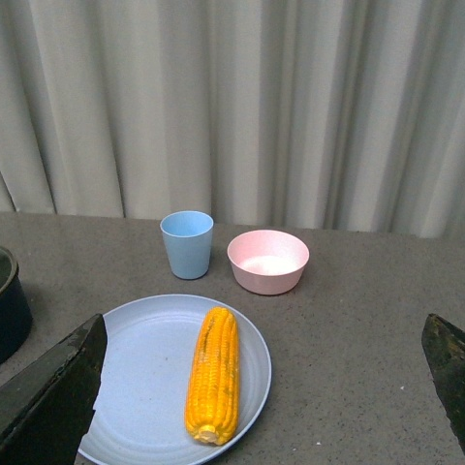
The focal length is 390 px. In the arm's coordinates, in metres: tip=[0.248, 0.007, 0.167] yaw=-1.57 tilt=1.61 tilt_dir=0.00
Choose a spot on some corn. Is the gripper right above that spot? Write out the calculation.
Corn: at (212, 401)
Spot straight below the gripper: below the picture
Offset right in the picture ~ -0.024 m
Offset up in the picture ~ 0.158 m
Picture right, in the arm's axes = (cos(yaw), sin(yaw)) = (cos(-1.57), sin(-1.57)) = (0.001, -1.000)
Picture up, in the arm's axes = (-sin(yaw), cos(yaw)) = (1.000, 0.001)
Move = offset right * picture right + offset up * picture up = -0.024 * (0.001, -1.000) + 0.158 * (1.000, 0.001) = (0.158, 0.024) m
New position = tip + move = (0.248, 0.007) + (0.158, 0.024) = (0.406, 0.031) m
Length of the move = sqrt(0.158**2 + 0.024**2) = 0.160 m
Lined up (within 0.02 m)? 0.160 >= 0.02, so no
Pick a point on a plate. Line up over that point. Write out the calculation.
Plate: at (138, 428)
Spot straight below the gripper: below the picture
Offset right in the picture ~ -0.097 m
Offset up in the picture ~ 0.160 m
Picture right, in the arm's axes = (cos(yaw), sin(yaw)) = (cos(-1.57), sin(-1.57)) = (0.001, -1.000)
Picture up, in the arm's axes = (-sin(yaw), cos(yaw)) = (1.000, 0.001)
Move = offset right * picture right + offset up * picture up = -0.097 * (0.001, -1.000) + 0.160 * (1.000, 0.001) = (0.160, 0.097) m
New position = tip + move = (0.248, 0.007) + (0.160, 0.097) = (0.408, 0.104) m
Length of the move = sqrt(0.160**2 + 0.097**2) = 0.187 m
Lined up before the move (within 0.02 m)? 0.187 >= 0.02, so no
